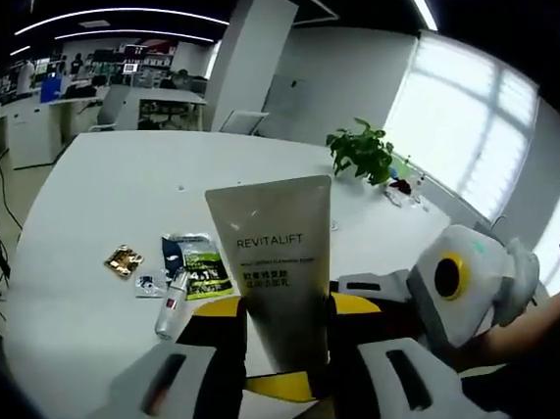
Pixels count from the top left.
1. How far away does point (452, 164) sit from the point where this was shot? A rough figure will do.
roughly 5 feet
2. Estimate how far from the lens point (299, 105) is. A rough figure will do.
roughly 10 feet
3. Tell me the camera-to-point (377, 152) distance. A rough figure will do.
roughly 3 feet
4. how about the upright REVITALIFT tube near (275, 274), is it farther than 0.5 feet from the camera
no
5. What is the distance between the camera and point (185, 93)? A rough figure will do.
roughly 8 feet
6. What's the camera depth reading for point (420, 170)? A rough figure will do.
roughly 6 feet
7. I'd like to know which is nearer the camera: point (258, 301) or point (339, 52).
point (258, 301)
